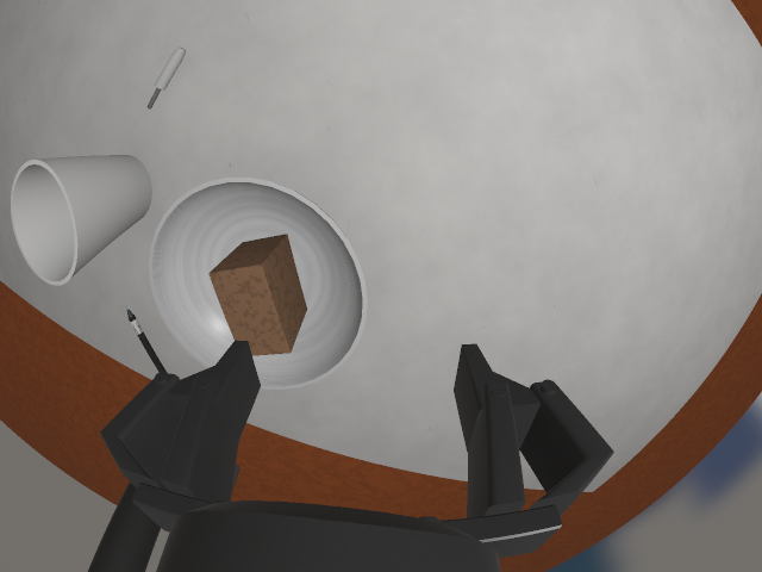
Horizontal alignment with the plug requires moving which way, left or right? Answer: left
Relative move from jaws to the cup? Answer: left 163mm, up 50mm, forward 66mm
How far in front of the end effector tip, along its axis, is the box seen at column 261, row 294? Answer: 79mm
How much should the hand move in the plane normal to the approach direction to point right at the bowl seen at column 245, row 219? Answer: left 89mm, up 11mm
